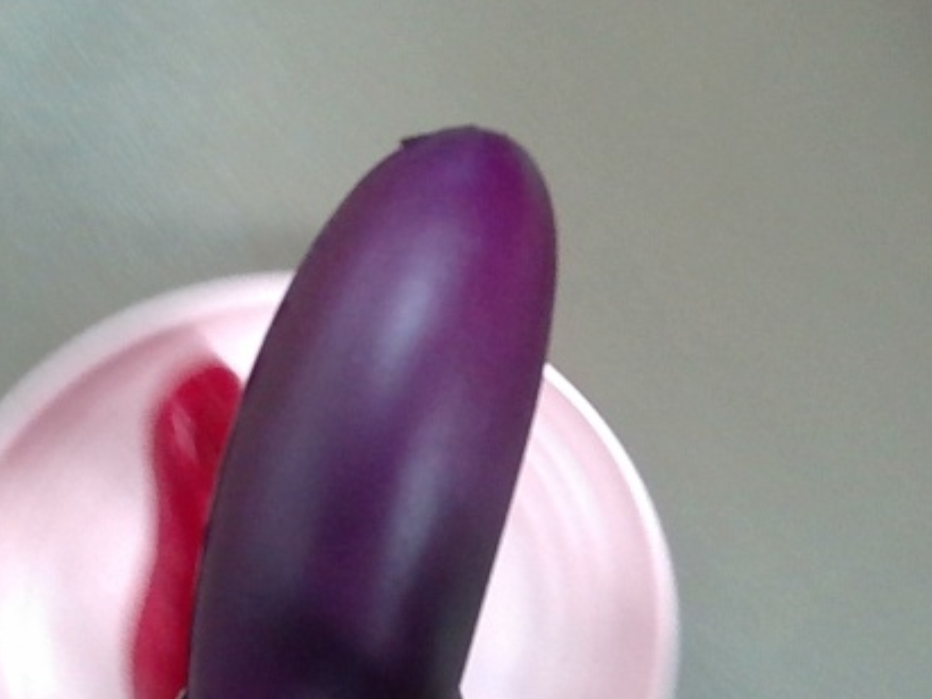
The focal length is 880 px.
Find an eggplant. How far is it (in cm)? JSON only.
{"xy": [379, 436], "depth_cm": 9.5}
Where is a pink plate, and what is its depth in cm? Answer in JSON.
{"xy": [32, 561], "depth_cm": 23.1}
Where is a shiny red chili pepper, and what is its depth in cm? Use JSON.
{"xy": [193, 418], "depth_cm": 23.1}
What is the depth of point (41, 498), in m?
0.227
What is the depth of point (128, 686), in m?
0.242
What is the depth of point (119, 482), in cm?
23.3
